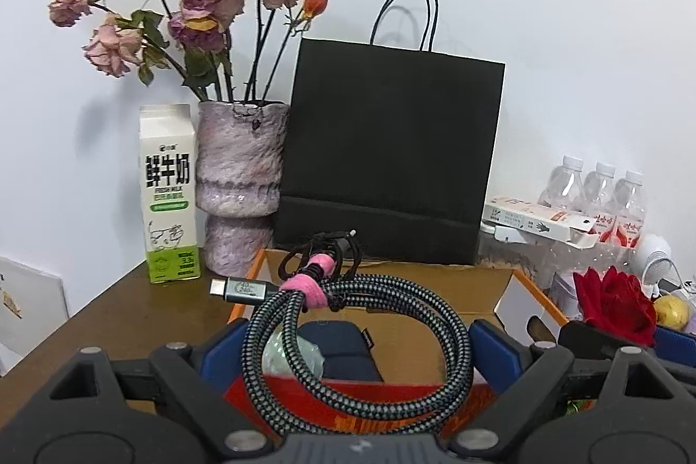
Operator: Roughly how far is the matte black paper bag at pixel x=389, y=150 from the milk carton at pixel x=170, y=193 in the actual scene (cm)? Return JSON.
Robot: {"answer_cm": 28.0}
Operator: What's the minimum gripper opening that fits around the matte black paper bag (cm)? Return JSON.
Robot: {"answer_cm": 25.1}
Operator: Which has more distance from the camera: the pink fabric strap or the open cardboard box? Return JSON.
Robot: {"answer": "open cardboard box"}
